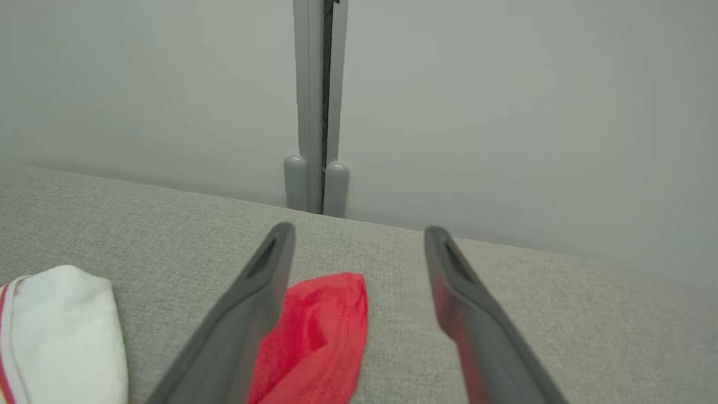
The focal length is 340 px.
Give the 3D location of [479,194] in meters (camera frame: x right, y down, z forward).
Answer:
(0.192, -0.012, 0.534)

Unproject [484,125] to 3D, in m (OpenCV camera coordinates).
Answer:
(0.171, -0.105, 0.461)

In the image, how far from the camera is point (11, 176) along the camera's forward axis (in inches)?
11.72

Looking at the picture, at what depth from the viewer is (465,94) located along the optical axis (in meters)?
0.439

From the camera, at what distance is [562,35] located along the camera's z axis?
37.9 cm

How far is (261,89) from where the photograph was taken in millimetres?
479

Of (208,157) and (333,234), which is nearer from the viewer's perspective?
(333,234)

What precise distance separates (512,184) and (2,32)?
78.9cm

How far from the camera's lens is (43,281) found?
0.671 ft

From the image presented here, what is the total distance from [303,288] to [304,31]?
0.338 m

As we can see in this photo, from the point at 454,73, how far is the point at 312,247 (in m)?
0.298

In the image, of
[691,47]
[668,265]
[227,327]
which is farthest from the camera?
[668,265]

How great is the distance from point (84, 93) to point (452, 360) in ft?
2.102

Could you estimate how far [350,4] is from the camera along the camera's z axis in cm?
39.5

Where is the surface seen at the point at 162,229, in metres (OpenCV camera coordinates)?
(-0.154, 0.021, 0.262)

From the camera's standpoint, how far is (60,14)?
1.468 ft

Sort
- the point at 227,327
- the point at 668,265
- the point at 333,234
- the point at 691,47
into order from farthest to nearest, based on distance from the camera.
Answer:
the point at 668,265, the point at 691,47, the point at 333,234, the point at 227,327

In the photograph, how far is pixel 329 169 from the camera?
0.546 metres

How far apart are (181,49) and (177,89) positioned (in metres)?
0.061

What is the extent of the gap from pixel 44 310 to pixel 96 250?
54 mm

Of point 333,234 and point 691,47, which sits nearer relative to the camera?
point 333,234

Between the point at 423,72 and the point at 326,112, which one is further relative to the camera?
the point at 326,112

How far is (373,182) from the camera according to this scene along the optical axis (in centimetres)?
55.1
